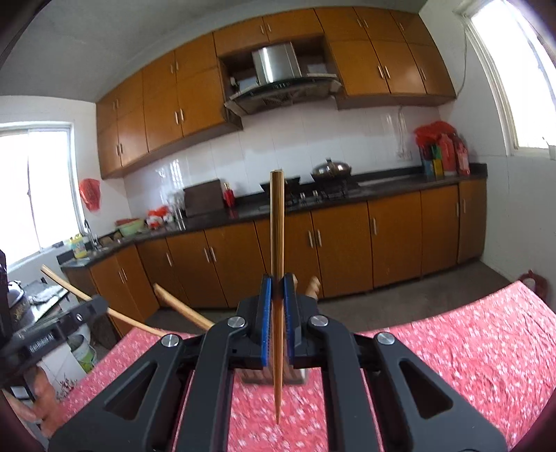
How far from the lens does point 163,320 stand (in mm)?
1577

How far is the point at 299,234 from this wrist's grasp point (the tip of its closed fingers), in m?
1.266

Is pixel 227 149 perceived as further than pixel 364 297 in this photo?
Yes

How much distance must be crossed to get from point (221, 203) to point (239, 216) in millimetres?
548

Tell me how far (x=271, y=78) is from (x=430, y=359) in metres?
1.813

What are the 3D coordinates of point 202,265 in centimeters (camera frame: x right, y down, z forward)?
(-57.2, 29.6, 154.0)

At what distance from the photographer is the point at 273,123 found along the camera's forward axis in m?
1.755

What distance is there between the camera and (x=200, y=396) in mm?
43

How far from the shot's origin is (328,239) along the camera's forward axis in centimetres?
137.3

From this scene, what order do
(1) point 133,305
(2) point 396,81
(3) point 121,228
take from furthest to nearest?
(3) point 121,228, (1) point 133,305, (2) point 396,81

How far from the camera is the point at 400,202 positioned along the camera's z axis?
1246 mm

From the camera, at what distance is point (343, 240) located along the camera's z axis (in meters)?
1.360

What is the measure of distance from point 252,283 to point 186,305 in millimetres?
695

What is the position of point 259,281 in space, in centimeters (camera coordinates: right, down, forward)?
(-13.4, 40.1, 151.7)

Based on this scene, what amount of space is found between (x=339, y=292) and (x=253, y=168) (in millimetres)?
1264

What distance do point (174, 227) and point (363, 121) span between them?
1881 millimetres

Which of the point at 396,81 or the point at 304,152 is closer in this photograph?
the point at 396,81

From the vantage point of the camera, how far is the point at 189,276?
1.587 m

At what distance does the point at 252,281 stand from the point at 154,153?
1429mm

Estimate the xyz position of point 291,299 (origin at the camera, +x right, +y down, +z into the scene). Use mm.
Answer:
(6, 33, 93)

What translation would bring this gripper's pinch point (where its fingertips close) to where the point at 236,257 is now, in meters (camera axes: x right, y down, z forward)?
(-0.291, 0.185, 1.355)

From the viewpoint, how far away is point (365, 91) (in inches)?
49.87

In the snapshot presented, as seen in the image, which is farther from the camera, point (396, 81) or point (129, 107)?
point (129, 107)

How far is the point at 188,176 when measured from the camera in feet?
6.480

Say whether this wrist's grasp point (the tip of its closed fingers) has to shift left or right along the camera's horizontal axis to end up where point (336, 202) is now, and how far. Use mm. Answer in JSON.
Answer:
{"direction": "right", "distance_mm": 365}

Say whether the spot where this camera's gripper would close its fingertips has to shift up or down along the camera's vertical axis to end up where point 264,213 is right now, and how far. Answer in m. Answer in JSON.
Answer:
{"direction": "up", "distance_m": 0.118}

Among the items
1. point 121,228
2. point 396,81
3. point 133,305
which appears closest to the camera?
point 396,81
